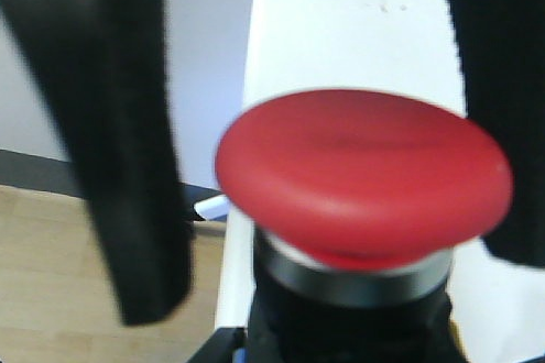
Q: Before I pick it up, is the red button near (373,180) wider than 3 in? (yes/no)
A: No.
